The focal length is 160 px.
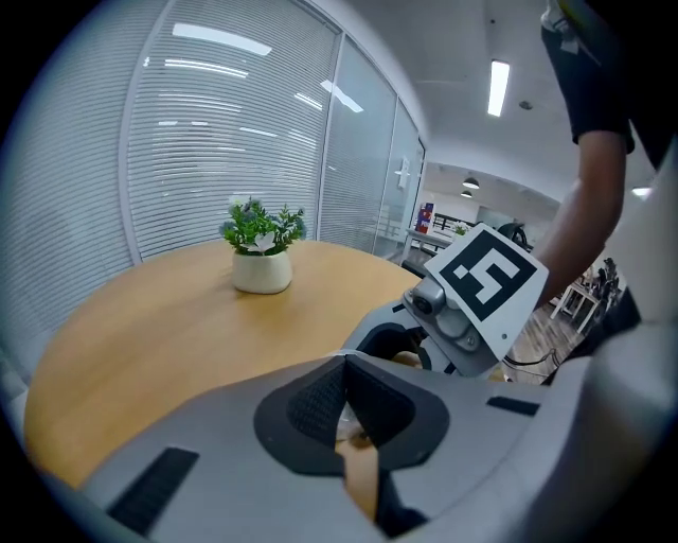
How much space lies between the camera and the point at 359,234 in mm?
1756

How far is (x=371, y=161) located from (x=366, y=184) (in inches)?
9.52

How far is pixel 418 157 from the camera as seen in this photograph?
2494mm

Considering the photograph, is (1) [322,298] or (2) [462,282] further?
(1) [322,298]

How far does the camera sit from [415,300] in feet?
0.431

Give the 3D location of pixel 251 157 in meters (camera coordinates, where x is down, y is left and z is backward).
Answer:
(-0.582, 0.447, -0.633)

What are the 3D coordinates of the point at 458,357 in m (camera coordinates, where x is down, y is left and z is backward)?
(0.067, -0.093, -0.100)

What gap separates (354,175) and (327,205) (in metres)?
0.422

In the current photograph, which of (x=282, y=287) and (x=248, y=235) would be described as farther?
(x=282, y=287)

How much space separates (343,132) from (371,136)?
441 millimetres

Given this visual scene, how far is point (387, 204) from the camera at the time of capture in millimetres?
2044

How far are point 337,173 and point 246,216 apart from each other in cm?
111.2

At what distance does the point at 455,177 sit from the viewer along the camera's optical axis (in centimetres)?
352.8

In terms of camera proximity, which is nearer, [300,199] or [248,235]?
[248,235]

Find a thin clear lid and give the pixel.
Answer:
[344, 422]

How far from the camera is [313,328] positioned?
0.250m

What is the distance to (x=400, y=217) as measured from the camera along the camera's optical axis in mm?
2696

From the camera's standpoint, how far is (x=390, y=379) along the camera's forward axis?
0.232 ft
